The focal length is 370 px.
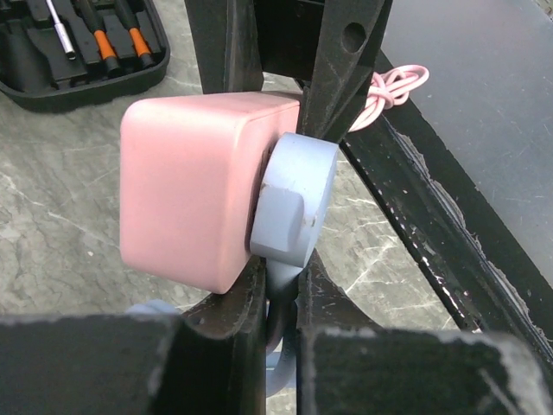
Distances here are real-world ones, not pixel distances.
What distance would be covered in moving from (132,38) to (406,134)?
297mm

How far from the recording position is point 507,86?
49.3 centimetres

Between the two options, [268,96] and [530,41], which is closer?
[268,96]

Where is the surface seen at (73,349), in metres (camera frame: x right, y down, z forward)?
(-0.018, 0.012, 0.034)

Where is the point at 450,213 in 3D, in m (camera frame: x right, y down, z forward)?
(0.186, 0.007, 0.385)

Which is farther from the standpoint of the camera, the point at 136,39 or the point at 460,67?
the point at 460,67

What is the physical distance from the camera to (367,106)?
0.38 metres

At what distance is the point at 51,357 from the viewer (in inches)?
1.32

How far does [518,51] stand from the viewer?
1.748 feet

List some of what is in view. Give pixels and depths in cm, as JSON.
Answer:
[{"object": "light blue round plug", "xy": [295, 194], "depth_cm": 8.9}]

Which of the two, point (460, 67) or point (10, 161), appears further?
point (460, 67)

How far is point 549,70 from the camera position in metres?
0.53

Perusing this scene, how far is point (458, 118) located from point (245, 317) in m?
0.45

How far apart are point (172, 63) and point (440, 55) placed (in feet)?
1.13

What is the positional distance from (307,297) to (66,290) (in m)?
0.26

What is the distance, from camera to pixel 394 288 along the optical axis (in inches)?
13.44

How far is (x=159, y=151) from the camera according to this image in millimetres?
79

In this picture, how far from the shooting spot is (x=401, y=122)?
420mm
